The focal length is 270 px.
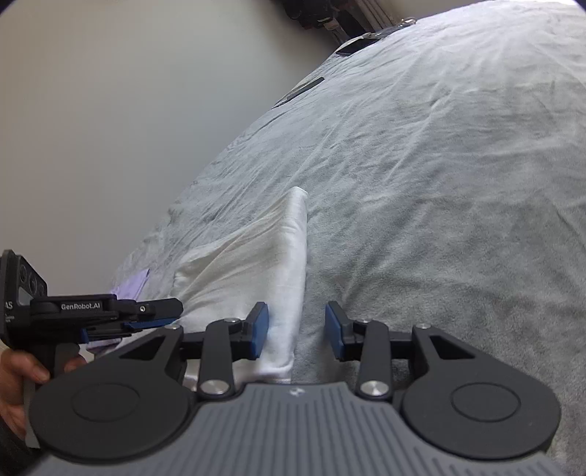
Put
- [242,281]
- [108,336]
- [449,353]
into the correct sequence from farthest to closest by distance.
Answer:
1. [108,336]
2. [242,281]
3. [449,353]

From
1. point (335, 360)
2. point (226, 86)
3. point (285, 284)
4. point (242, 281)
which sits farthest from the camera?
point (226, 86)

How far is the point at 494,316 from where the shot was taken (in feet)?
0.309

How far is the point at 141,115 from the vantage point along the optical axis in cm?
115.8

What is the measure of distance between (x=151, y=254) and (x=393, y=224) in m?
0.558

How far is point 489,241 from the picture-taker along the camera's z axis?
0.117 m

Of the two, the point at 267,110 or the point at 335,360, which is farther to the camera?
the point at 267,110

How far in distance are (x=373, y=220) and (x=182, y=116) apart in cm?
147.4

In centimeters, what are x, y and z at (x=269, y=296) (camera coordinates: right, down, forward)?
(-1.7, 3.4, 17.7)

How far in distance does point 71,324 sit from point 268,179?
1.027 feet

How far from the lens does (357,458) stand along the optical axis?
0.036 metres

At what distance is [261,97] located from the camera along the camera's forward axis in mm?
1585

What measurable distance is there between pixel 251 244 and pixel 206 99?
58.66 inches

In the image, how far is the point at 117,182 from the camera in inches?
44.58

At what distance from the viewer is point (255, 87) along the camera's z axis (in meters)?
1.546

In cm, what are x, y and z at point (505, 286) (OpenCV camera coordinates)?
(9.7, 1.9, 9.8)

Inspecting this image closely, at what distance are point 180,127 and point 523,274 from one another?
1554mm

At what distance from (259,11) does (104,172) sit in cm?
158.9

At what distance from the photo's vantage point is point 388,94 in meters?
0.337

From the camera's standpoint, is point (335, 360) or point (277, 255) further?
point (277, 255)

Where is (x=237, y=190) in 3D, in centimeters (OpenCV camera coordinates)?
(-9.8, -9.2, 45.7)

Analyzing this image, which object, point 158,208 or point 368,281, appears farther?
point 158,208

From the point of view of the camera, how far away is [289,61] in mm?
1670
